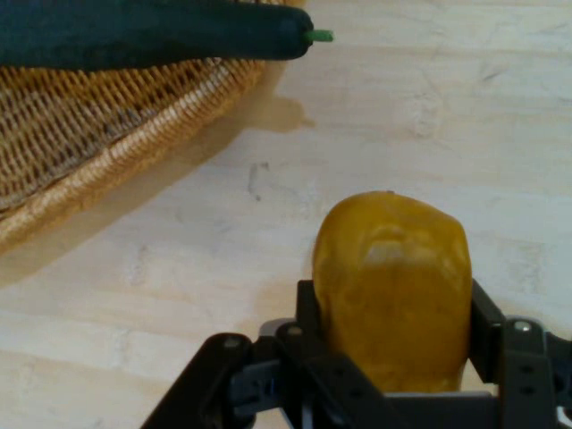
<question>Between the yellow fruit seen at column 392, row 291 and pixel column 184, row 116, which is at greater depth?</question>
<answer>pixel column 184, row 116</answer>
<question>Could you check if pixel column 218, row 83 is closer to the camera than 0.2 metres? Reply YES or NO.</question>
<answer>NO</answer>
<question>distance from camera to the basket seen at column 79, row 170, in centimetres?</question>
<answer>23.7 centimetres</answer>
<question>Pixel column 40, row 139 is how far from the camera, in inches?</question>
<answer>12.6 inches</answer>
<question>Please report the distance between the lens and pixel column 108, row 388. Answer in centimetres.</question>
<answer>29.8 centimetres</answer>
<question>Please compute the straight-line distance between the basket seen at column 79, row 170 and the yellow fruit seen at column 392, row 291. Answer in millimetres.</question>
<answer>153 millimetres</answer>
